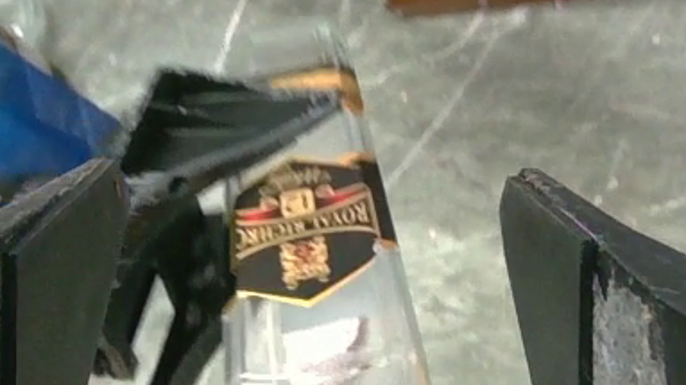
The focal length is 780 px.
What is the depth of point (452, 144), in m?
0.58
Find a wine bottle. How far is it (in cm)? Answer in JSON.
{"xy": [326, 373], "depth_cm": 24.9}
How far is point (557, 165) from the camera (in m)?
0.56
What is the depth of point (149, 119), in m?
0.32
